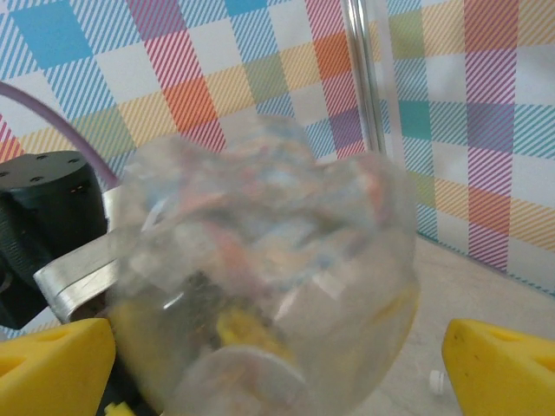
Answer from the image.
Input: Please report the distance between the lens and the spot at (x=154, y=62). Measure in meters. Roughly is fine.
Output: 0.64 meters
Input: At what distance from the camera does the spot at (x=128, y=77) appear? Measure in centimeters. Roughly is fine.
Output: 63 centimeters
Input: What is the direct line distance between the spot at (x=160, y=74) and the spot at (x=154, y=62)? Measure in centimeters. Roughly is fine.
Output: 2 centimeters
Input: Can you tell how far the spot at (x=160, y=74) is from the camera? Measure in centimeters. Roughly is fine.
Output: 65 centimeters
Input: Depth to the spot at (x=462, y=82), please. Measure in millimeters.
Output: 620 millimeters
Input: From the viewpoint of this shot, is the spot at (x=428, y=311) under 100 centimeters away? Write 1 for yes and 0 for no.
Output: 1
